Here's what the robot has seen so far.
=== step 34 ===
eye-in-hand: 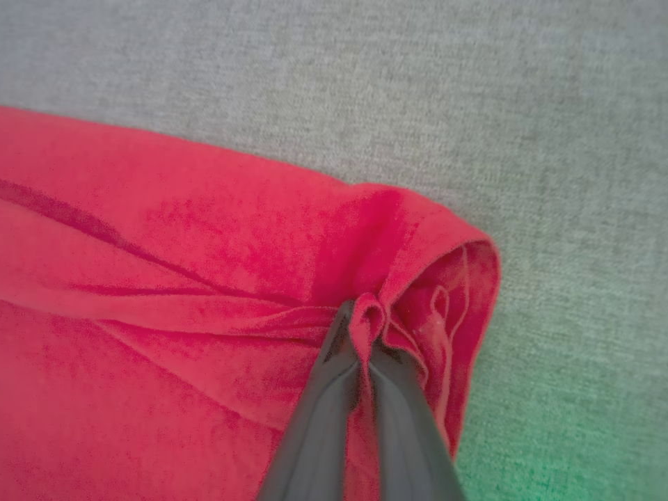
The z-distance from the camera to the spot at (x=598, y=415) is 0.08 m.
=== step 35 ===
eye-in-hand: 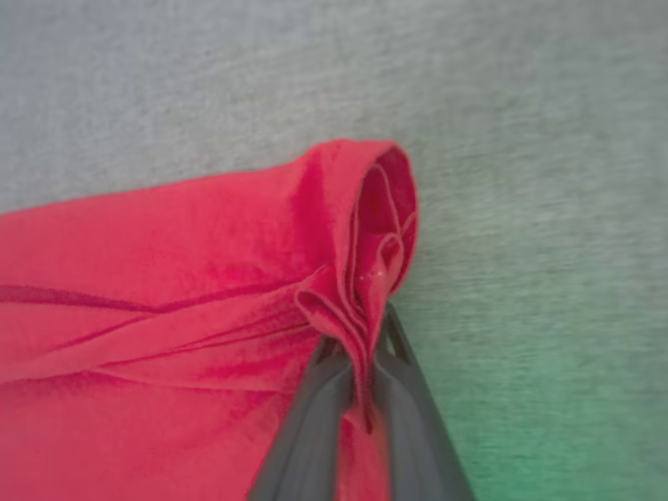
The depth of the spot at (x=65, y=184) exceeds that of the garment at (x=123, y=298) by 0.02 m.
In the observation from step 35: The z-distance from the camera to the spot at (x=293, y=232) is 0.10 m.
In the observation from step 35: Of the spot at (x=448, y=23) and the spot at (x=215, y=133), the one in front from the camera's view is the spot at (x=448, y=23).
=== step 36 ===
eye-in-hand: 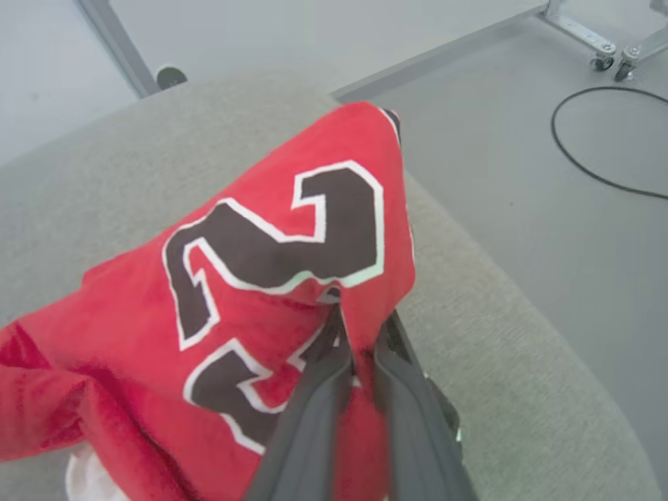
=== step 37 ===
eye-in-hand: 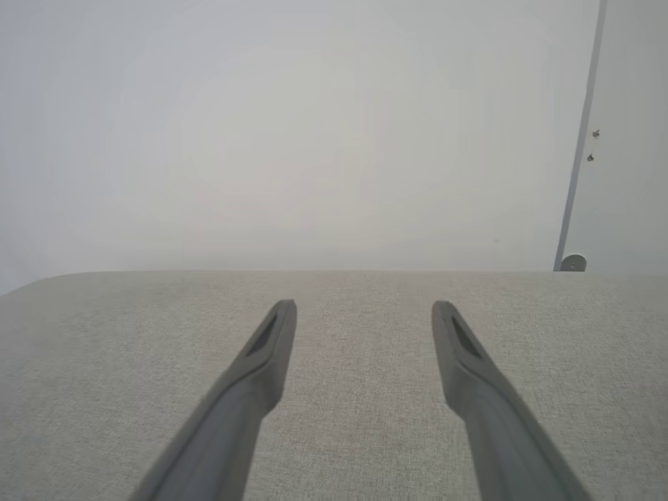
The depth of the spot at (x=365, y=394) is 0.26 m.
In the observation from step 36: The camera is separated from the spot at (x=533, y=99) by 0.67 m.
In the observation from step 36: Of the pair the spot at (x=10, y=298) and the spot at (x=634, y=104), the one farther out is the spot at (x=634, y=104).
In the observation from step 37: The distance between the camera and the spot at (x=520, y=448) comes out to 0.06 m.
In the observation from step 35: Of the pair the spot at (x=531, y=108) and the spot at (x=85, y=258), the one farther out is the spot at (x=85, y=258).
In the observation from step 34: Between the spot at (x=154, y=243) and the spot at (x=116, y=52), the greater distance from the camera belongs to the spot at (x=116, y=52).
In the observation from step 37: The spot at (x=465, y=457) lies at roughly 0.21 m from the camera.
